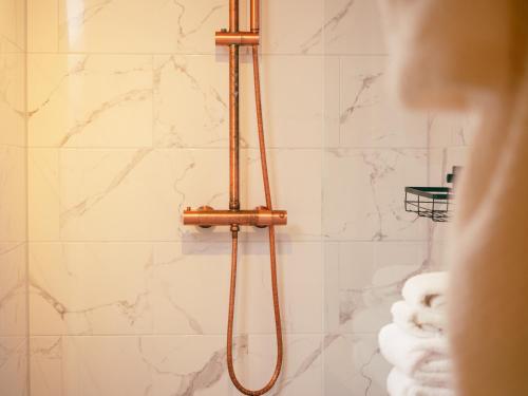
Q1. What's the biggest dimension of the shower valve handle at (234, 218)?
A: 0.3 m
B: 0.8 m
C: 0.5 m
A1. A

Q2. Depth estimate for the shower valve handle at (234, 218), please.
A: 2.9 m
B: 1.4 m
C: 0.3 m
D: 0.7 m
A2. A

